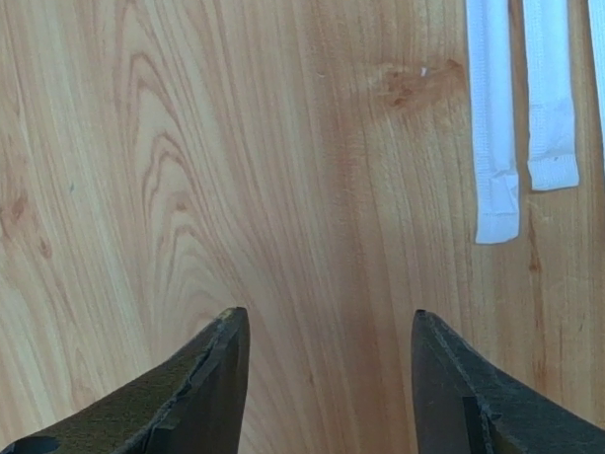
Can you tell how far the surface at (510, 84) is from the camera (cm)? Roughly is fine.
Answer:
19 cm
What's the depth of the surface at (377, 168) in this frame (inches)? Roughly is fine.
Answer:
8 in
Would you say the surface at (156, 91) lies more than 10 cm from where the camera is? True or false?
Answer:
True
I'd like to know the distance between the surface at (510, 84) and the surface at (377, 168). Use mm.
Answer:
49 mm
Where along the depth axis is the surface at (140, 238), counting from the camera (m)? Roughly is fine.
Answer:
0.26 m
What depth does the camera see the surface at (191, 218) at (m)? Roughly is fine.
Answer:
0.25 m
